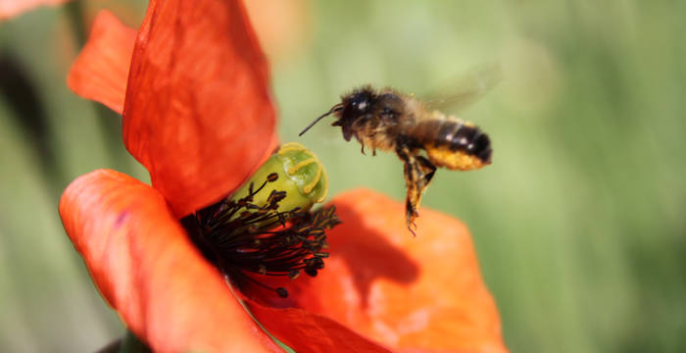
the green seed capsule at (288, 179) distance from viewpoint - 68mm
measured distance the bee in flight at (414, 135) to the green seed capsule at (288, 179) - 10mm
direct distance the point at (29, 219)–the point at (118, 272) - 38mm
